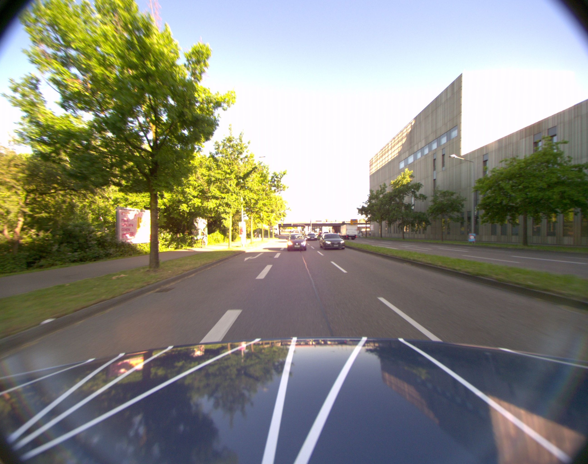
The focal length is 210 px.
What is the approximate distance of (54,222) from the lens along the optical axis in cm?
1112

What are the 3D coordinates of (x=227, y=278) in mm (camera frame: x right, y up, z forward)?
(-2611, -1685, 7940)

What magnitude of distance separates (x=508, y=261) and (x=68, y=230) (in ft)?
82.0

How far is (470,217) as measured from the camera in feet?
106

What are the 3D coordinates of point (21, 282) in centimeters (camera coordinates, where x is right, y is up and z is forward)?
(-928, -162, 701)

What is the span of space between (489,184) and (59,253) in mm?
31776

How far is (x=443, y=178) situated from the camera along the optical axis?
3757 cm

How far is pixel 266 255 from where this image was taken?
1524 cm

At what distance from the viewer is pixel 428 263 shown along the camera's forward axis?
8.45 m

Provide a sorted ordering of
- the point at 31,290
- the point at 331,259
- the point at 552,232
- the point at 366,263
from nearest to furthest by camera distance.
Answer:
the point at 31,290 → the point at 366,263 → the point at 331,259 → the point at 552,232

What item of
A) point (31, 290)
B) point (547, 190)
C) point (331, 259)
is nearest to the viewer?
point (31, 290)

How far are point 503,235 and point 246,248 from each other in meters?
32.6

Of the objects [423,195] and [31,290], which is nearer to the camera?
[31,290]

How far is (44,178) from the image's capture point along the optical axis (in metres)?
9.03

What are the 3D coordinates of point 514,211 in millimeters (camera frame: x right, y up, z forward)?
(22370, 2358, 21022)

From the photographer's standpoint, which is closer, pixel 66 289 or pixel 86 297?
pixel 86 297

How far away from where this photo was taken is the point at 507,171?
17.3m

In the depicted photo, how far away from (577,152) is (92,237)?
135 ft

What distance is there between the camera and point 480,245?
21.3 meters

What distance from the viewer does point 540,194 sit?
63.8 feet

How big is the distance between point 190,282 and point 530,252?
78.4 feet

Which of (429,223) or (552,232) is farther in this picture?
(429,223)

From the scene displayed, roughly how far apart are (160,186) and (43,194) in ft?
21.5
